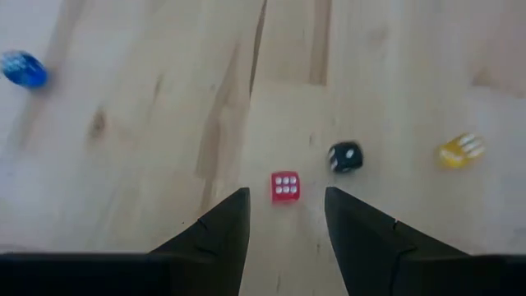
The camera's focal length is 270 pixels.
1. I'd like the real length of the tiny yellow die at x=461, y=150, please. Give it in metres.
0.025 m
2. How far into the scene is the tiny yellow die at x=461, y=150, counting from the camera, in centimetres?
14.0 cm
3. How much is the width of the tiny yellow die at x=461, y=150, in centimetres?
1.4 cm
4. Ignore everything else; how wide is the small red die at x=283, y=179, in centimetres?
1.4 cm
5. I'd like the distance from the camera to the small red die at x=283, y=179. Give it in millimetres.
137 mm
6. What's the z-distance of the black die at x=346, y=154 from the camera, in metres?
0.133 m
